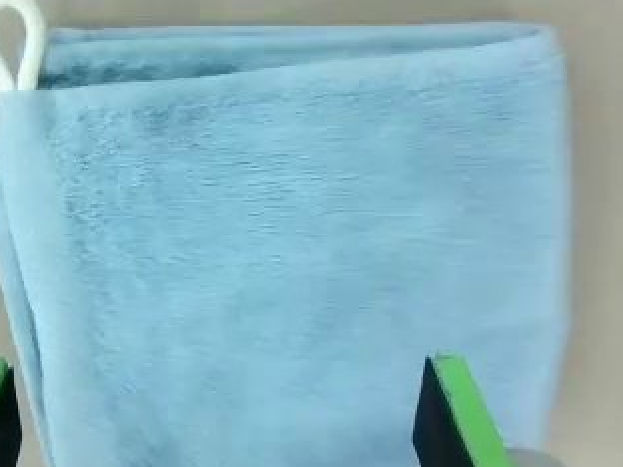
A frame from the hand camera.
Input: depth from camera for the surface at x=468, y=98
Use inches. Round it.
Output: I'd say 9 inches.
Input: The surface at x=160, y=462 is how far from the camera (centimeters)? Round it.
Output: The camera is 27 centimeters from the surface at x=160, y=462.
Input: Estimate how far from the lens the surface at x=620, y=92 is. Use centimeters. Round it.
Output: Roughly 22 centimeters.
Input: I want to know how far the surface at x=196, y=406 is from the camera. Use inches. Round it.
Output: The depth is 10 inches.
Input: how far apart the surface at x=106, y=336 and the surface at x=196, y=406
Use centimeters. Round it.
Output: Somewhere around 4 centimeters.
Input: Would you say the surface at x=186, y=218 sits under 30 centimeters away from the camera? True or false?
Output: true
